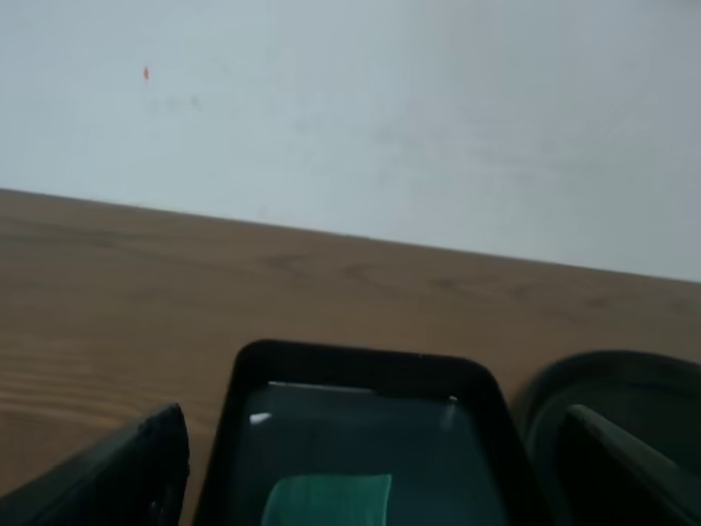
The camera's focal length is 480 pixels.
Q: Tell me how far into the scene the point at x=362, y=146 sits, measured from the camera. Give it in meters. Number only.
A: 0.586
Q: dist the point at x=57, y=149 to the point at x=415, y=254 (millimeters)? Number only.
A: 454
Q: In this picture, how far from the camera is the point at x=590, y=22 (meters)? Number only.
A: 0.529
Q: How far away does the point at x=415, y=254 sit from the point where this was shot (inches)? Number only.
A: 24.3
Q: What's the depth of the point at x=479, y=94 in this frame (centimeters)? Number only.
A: 56.1
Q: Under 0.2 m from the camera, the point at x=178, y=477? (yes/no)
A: yes
